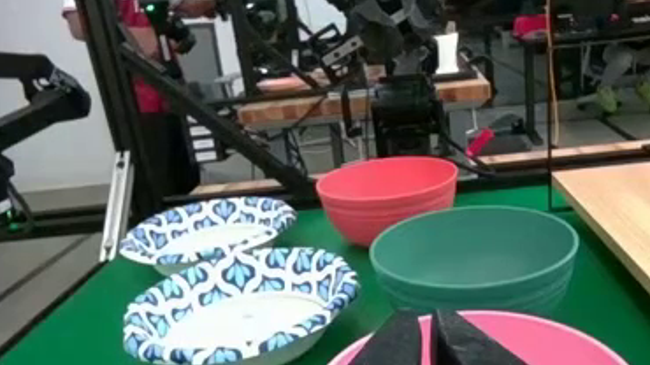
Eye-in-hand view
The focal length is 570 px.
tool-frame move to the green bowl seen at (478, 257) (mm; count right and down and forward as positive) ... (72, 122, 359)
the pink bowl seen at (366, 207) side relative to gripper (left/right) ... left
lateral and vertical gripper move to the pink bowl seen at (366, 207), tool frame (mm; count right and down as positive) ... (-25, 100)
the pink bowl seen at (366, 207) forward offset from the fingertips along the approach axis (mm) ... 430
